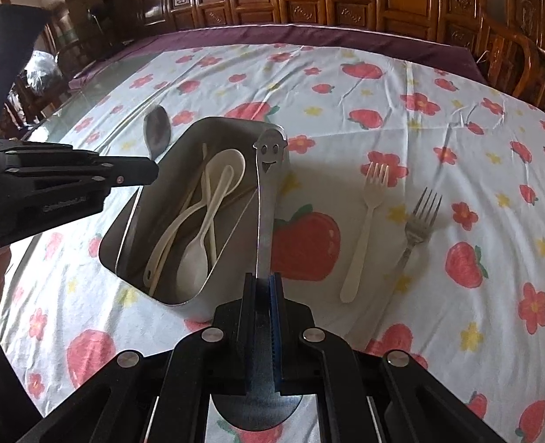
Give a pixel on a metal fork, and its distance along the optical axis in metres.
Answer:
[418,222], 0.249 metres

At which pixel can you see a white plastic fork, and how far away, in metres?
(365, 227), 0.255 metres

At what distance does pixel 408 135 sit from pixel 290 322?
0.329 m

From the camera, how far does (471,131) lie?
31.7 centimetres

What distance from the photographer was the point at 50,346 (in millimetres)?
210

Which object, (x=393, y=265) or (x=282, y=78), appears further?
(x=282, y=78)

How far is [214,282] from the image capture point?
194mm

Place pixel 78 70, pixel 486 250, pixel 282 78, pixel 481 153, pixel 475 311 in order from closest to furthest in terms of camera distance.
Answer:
pixel 475 311 < pixel 486 250 < pixel 481 153 < pixel 282 78 < pixel 78 70

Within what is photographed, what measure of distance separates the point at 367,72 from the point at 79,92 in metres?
0.853

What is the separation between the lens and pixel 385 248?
0.787ft

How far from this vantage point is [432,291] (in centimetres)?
20.9

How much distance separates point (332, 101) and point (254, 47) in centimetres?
32.4

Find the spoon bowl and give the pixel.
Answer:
[156,132]

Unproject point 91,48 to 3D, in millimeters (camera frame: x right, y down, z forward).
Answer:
(-1146, -1104, 1169)

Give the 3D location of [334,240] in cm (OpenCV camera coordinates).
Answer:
(5.8, 1.8, 25.2)

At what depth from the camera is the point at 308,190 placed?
11.37 inches

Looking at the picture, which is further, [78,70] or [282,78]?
[78,70]

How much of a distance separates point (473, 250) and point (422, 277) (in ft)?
0.235

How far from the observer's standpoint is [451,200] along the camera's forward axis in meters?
0.257

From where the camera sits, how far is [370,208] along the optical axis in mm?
266
